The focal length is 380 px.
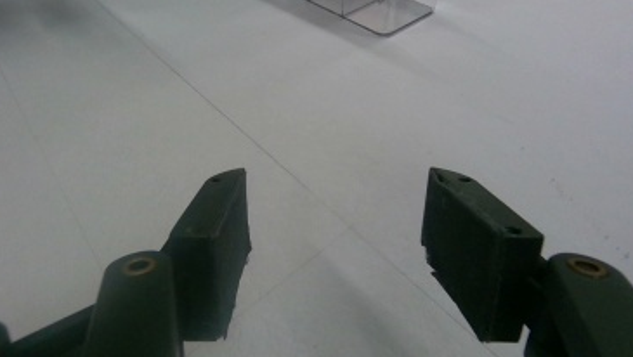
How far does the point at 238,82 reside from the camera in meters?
0.24

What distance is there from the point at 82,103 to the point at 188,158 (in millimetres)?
94

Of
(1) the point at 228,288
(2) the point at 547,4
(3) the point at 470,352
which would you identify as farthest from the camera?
(2) the point at 547,4

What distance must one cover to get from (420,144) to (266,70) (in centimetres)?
11.3

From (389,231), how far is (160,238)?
100mm

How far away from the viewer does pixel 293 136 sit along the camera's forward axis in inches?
8.03

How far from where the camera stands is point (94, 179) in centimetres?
18.8

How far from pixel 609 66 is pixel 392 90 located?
13.5 centimetres

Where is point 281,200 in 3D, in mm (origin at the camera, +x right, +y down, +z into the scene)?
(-16, 10, 176)

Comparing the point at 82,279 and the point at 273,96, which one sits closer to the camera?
the point at 82,279

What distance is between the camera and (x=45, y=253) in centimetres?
16.1

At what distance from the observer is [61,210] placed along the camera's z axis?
0.18 m

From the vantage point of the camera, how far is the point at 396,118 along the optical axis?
210 mm

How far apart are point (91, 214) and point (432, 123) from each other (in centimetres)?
17.9

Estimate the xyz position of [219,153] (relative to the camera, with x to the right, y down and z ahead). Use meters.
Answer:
(-0.051, -0.013, 0.197)

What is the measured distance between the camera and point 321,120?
0.694 ft

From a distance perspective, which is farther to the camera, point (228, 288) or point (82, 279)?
point (82, 279)

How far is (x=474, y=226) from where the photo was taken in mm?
77

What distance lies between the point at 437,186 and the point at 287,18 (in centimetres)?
24.2

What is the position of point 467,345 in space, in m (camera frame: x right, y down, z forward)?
(0.052, 0.058, 0.133)

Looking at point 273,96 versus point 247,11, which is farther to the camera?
point 247,11

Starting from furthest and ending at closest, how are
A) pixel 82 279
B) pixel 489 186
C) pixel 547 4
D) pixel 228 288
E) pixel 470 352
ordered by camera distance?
pixel 547 4, pixel 489 186, pixel 82 279, pixel 470 352, pixel 228 288

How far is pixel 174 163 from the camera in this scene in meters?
0.19
